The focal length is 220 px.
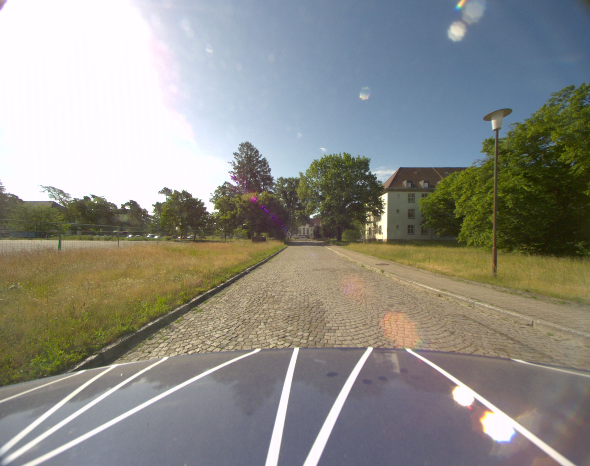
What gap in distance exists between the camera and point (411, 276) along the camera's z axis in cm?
886

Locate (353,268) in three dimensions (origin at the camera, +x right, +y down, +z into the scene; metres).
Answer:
(3.20, 1.93, 11.76)

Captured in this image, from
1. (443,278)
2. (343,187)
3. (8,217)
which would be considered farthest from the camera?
(8,217)

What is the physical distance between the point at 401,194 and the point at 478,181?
32.3 metres

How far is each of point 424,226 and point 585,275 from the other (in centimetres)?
3751

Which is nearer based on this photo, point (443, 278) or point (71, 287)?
point (71, 287)

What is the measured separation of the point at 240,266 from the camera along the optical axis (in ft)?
34.8

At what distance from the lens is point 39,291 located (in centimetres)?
467

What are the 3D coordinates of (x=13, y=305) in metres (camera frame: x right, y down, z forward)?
(-5.06, 1.30, 3.93)

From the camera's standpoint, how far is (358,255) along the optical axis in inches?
737

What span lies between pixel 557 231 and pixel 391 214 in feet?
107

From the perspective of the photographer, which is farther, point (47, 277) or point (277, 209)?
point (277, 209)

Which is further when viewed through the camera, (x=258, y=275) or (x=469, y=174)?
(x=469, y=174)

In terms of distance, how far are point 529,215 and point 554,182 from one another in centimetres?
642

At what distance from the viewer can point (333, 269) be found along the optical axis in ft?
36.4

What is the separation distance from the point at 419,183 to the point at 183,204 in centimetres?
5327

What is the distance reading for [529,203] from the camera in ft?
44.2

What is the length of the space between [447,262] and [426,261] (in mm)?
924

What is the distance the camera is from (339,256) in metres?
20.0

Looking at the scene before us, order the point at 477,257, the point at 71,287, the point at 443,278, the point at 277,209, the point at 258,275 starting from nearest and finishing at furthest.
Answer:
the point at 71,287 → the point at 443,278 → the point at 258,275 → the point at 477,257 → the point at 277,209

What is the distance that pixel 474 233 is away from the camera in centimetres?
1495

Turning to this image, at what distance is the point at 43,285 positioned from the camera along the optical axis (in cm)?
505

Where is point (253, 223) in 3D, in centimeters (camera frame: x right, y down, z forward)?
(-935, -211, 4901)
